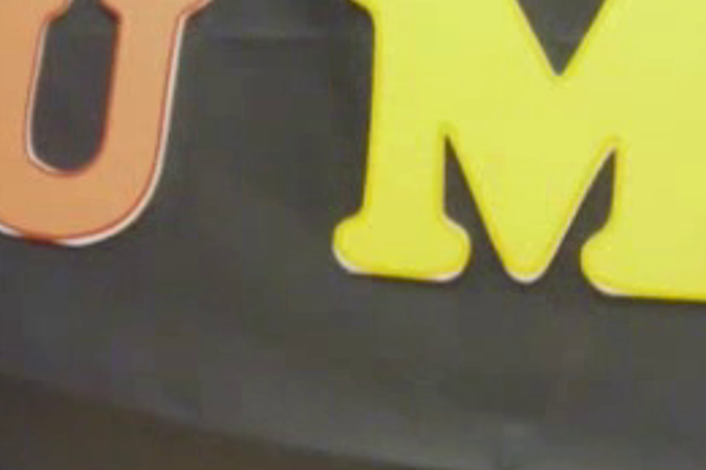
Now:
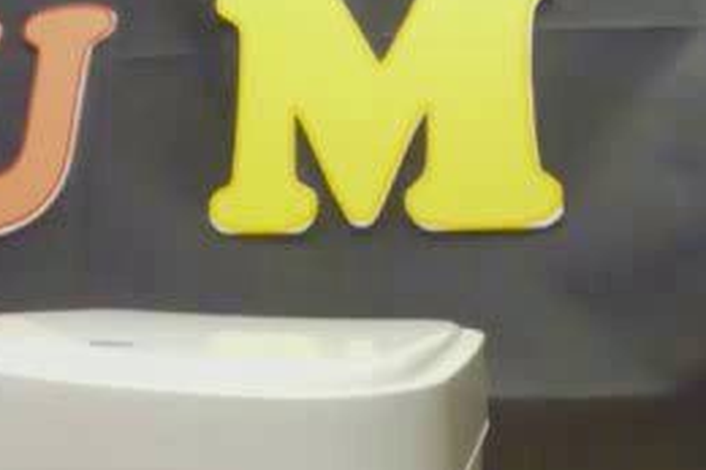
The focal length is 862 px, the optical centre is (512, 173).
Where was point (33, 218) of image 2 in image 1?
[119, 229]
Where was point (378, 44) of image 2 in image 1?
[556, 51]
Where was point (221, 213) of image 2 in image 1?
[348, 246]
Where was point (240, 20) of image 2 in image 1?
[375, 2]
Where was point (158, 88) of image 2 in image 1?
[270, 79]
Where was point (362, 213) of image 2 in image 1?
[526, 264]
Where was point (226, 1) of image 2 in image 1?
out of view
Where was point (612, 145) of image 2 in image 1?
out of view
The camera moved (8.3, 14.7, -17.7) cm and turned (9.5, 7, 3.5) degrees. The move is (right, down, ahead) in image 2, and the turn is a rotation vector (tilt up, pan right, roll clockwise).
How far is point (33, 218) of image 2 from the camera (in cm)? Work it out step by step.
Same point in image 1: (119, 229)
Lens distortion: too large to triangulate
Depth ~ 85.3 cm
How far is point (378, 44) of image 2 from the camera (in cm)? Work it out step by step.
Same point in image 1: (556, 51)
Lens distortion: too large to triangulate
Depth ~ 83.8 cm
